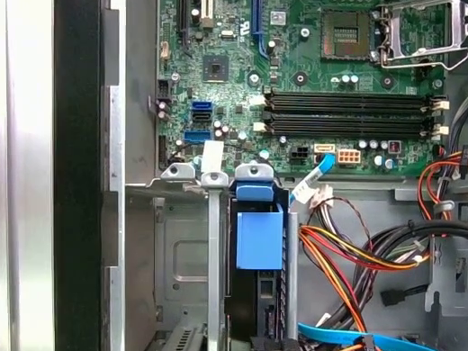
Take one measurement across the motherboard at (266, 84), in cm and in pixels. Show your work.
Physical size ≈ 24.1 cm
Opposite edges: (158, 84), (443, 86)
Apparent size = sqrt((443 - 158)^2 + (86 - 84)^2) = 285 px
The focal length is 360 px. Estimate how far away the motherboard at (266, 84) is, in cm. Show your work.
Distance = focal length * physical size / apparent size = 360 * 24.1 / 285 = 30.4 cm
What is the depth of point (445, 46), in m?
0.292
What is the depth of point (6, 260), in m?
0.314
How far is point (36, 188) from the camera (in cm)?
31.4
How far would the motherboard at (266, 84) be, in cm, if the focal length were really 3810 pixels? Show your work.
Distance = focal length * physical size / apparent size = 3810 * 24.1 / 285 = 322.2 cm
